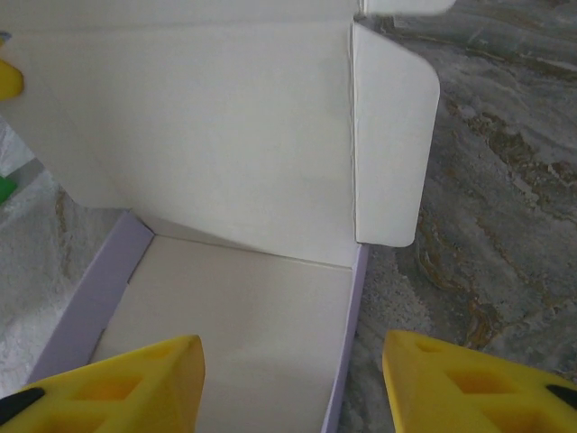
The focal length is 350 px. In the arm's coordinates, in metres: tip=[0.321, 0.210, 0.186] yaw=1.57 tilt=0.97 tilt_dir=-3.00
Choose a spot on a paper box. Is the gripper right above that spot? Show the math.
Paper box: pixel (261, 130)
Going straight down, the gripper lands at: (346, 389)
Offset right in the picture ~ -0.023 m
Offset up in the picture ~ 0.116 m
Picture right, in the arm's axes = (cos(yaw), sin(yaw)) = (cos(1.57), sin(1.57)) = (0.001, 1.000)
Picture up, in the arm's axes = (-sin(yaw), cos(yaw)) = (-1.000, 0.001)
Move = offset right * picture right + offset up * picture up = -0.023 * (0.001, 1.000) + 0.116 * (-1.000, 0.001) = (-0.116, -0.023) m
Target = tip + move = (0.321, 0.210) + (-0.116, -0.023) = (0.205, 0.187) m
Length of the move = sqrt((-0.116)**2 + (-0.023)**2) = 0.118 m
Lined up (within 0.02 m)? 0.118 >= 0.02, so no
